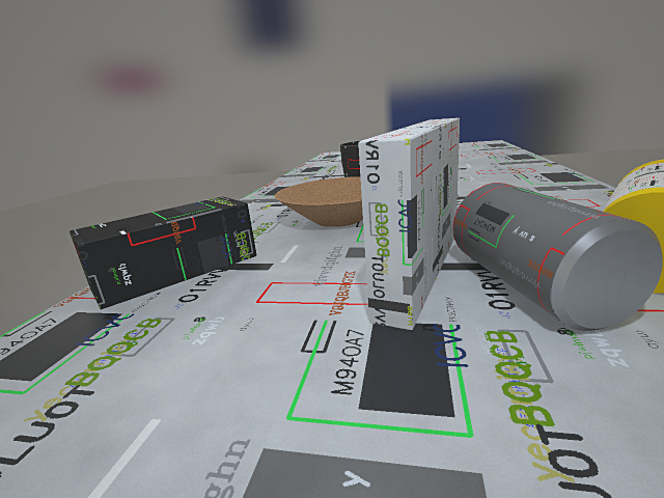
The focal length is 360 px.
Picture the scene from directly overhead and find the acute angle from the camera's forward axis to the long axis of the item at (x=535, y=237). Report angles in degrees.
7 degrees
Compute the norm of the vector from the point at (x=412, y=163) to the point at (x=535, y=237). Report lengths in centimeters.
8.7 centimetres
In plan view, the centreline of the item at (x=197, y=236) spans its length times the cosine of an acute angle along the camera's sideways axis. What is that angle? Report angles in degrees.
40 degrees
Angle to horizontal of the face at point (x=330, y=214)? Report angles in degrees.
40 degrees
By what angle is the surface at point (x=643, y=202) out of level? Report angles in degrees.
90 degrees
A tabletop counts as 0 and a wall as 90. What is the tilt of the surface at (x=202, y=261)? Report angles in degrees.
90 degrees
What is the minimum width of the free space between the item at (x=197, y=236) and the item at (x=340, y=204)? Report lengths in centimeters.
5.7 centimetres
